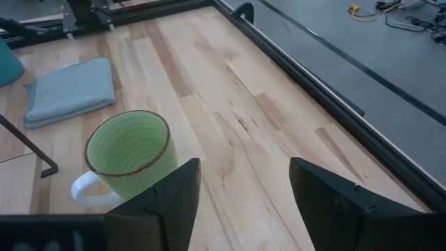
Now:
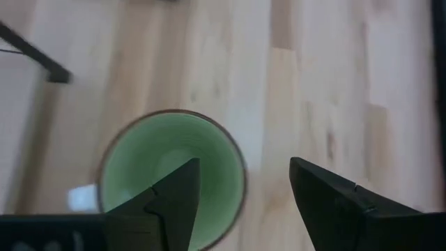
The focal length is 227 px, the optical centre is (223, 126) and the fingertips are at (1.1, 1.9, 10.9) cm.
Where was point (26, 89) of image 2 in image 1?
[30, 172]
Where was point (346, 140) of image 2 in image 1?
[251, 117]
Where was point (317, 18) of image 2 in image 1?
[199, 75]
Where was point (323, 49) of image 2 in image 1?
[211, 85]
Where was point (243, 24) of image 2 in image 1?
[158, 95]
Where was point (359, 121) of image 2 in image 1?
[252, 105]
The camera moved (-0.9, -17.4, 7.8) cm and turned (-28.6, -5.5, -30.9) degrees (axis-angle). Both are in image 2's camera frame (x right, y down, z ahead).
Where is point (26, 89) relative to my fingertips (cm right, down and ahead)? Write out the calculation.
Match in image 1: (30, 172)
Lens distortion: small
Corrected for the turn = (30, 172) rotated by (28.6, 5.5, 30.9) degrees = (76, -47)
Disparity in y = -47 - 89 = -136 px
Pixels from centre = -47 - 126 = -173 px
Depth = (focal length * move down - pixels from centre * move ahead) / disparity = (227 * (-17.4) - (-173) * 7.8) / (-136) = (-3949.8 - (-1349.4)) / (-136) = -2600.4 / (-136) = 19.1 cm
Right of the camera: about -16.8 cm
Down from the camera: about -3.2 cm
From the fingertips = (right, down, depth) - fingertips = (-16.8, -3.2, 19.1) - (1.1, 1.9, 10.9) = (-17.9, -5.1, 8.2) cm
Between the fingers? no
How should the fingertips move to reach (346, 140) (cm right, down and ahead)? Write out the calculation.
Match in image 1: (251, 117)
Lens distortion: small
Corrected for the turn = (251, 117) rotated by (28.6, 5.5, 30.9) degrees = (313, 22)
Disparity in y = 22 - 140 = -118 px
Pixels from centre = 22 - 126 = -104 px
Depth = (focal length * move down - pixels from centre * move ahead) / disparity = (227 * (-17.4) - (-104) * 7.8) / (-118) = (-3949.8 - (-811.2)) / (-118) = -3138.6 / (-118) = 26.6 cm
Right of the camera = (x - centre x) * depth / focal length = (346 - 223) * 26.6 / 227 = 14.4 cm
Down from the camera = (y - centre y) * depth / focal length = (140 - 126) * 26.6 / 227 = 1.6 cm
From the fingertips = (right, down, depth) - fingertips = (14.4, 1.6, 26.6) - (1.1, 1.9, 10.9) = (13.3, -0.3, 15.7) cm
Between the fingers? no
